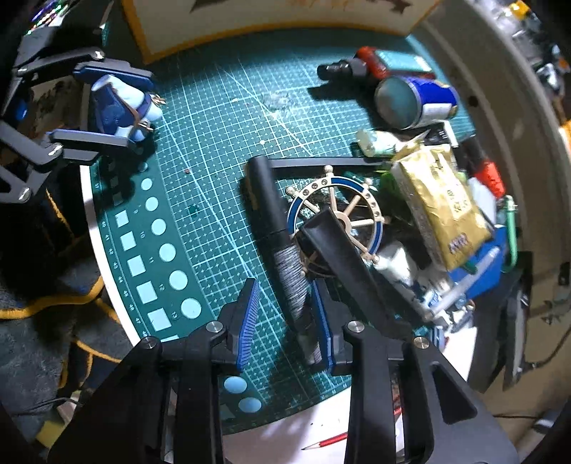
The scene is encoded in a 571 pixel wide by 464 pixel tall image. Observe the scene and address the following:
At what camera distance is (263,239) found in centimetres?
13.4

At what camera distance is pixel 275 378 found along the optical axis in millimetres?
128

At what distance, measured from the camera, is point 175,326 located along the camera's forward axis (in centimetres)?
11.9

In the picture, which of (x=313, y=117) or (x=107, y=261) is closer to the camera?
(x=107, y=261)

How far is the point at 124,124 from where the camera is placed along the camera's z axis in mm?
87

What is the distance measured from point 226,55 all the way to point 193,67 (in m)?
0.030

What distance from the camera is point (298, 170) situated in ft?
0.444

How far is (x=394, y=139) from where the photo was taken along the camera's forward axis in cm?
14.2

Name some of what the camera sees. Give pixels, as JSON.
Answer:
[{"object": "black cord-wrapped handle", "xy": [281, 244]}]

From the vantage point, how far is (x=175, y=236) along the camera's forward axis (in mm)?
123

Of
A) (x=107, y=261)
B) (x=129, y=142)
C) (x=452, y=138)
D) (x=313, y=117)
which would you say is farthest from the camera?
(x=452, y=138)

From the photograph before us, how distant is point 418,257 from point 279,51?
20.3 cm

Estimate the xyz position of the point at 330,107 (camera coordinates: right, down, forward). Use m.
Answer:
(0.036, -0.095, 0.150)

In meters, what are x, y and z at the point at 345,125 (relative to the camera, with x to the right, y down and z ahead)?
(0.047, -0.080, 0.152)

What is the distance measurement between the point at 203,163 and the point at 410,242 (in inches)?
5.87

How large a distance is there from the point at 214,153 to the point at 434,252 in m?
0.151

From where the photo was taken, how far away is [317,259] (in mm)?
131

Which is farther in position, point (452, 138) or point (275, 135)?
point (452, 138)
